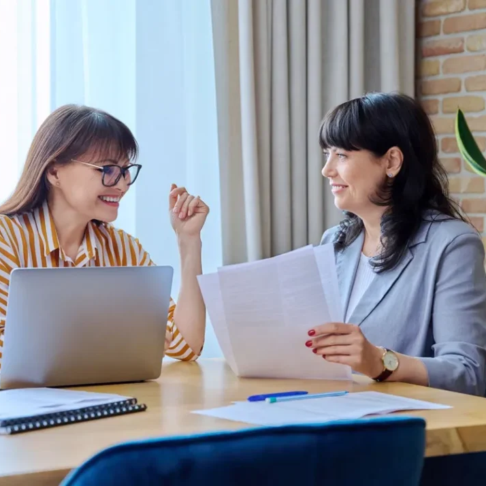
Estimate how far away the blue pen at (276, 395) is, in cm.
359.2
